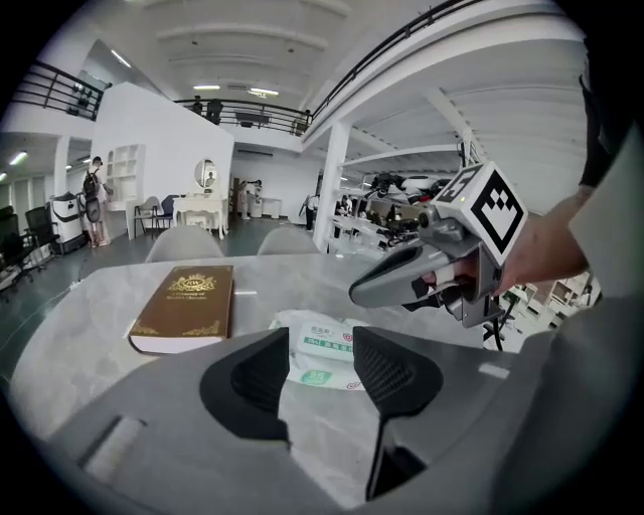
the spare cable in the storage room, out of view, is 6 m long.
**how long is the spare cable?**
6 m

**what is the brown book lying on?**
the light grey table

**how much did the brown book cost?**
can't tell from the photo

**From where this photo was taken, how far away is the surface at x=440, y=289, in m?**
0.118 m

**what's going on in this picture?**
a gripper is reaching toward a white and green plastic pack on a table with a brown book on it, while someone holds another gripper on the right and a big white room with a few people fills the background.

